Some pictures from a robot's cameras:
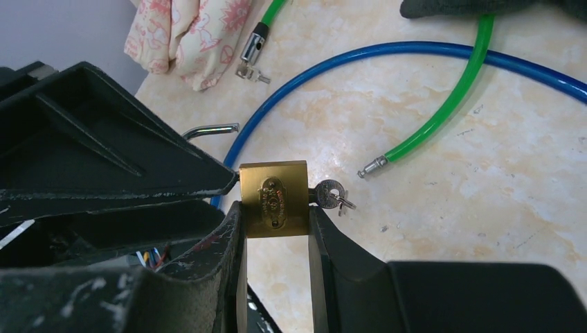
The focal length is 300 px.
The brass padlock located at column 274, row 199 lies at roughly 13.5 cm from the camera.
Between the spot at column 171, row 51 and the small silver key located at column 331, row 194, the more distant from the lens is the spot at column 171, row 51.
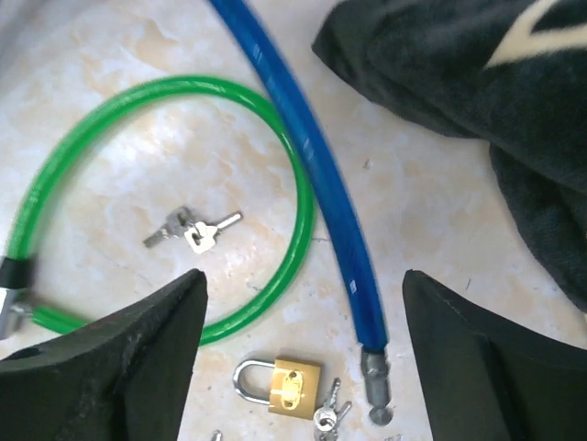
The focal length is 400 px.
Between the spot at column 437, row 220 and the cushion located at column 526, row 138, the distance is 9.3 cm.
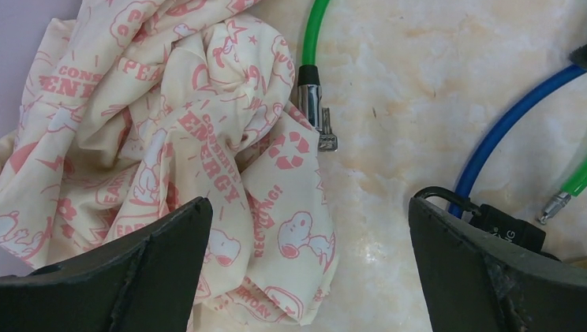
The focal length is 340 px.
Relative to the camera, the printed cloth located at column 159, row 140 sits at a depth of 21.6 cm.
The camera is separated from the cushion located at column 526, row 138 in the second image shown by 17.7 cm.
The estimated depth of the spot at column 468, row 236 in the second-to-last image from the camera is 25.8 cm.
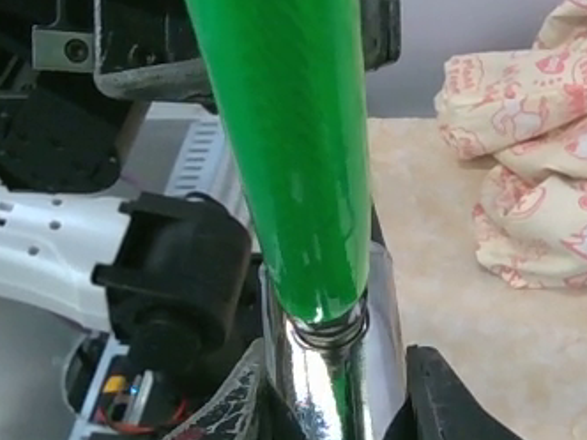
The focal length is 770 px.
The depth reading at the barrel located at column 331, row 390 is 11.5 cm.
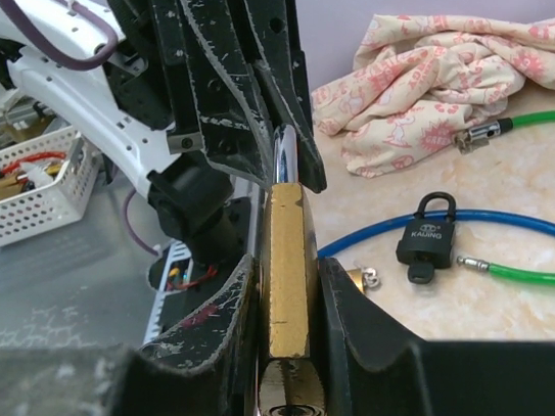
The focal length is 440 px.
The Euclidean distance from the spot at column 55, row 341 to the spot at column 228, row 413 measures 57.2 cm.
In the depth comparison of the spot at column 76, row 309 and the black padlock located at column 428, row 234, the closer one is the black padlock located at column 428, row 234.
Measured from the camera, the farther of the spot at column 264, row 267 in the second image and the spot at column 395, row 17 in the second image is the spot at column 264, row 267 in the second image.
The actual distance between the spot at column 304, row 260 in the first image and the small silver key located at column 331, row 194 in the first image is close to 21.4 cm.
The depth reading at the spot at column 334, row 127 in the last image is 68.0 cm.
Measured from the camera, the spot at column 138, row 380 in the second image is 9.1 cm away.
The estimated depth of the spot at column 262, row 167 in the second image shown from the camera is 28.1 cm.
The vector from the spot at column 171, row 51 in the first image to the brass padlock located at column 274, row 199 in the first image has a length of 46.3 cm.
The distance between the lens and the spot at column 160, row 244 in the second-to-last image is 43.2 cm.
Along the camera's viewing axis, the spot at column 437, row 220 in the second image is 26.2 cm out.
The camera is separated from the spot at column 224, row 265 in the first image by 7.8 cm.
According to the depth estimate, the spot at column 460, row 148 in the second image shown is 26.1 cm from the camera.
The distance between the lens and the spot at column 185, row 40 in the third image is 23.7 cm.
